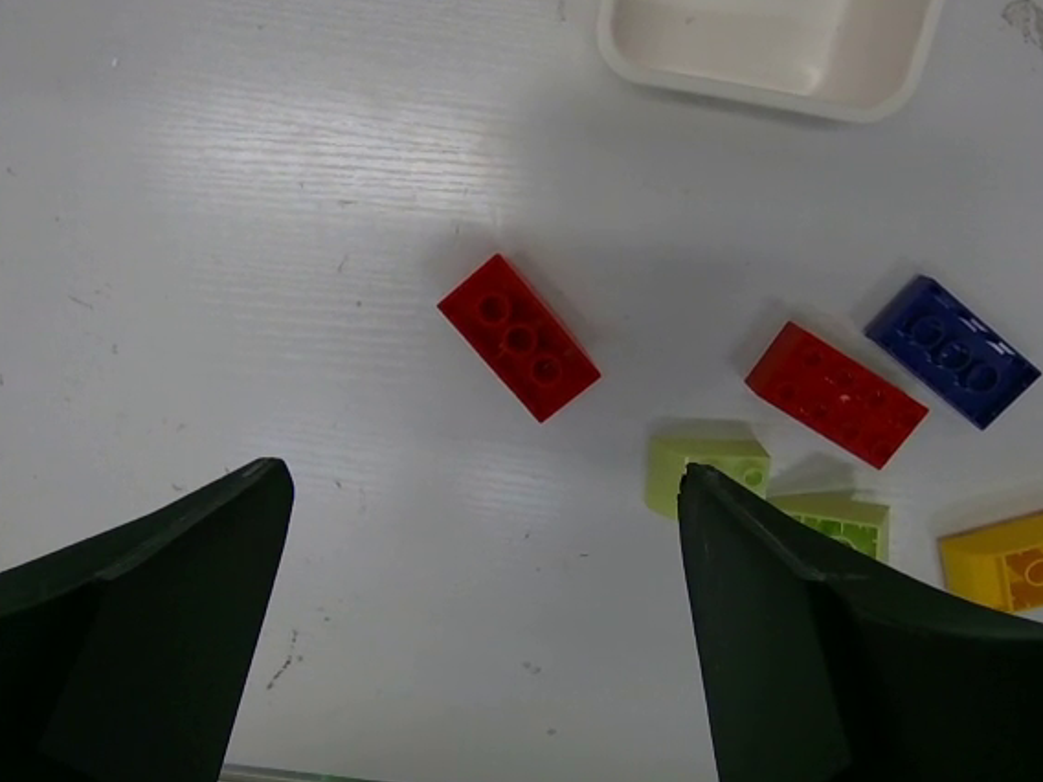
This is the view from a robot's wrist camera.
[request] If a robot mixed up left and right and fetched what it thought was the right one of the yellow lego @ <1021, 564> and the red lego @ <494, 309> in this image, which would it bring, the yellow lego @ <1021, 564> or the red lego @ <494, 309>?
[reply] The red lego
[request] Suppose the lens faces north horizontally: is the dark blue brick @ <928, 327> more to the east or west of the image centre?
[reply] East
[request] If someone at the camera is told to take the rightmost of the two, which do they pick, the yellow lego @ <1021, 564> or the red lego @ <494, 309>?
[reply] The yellow lego
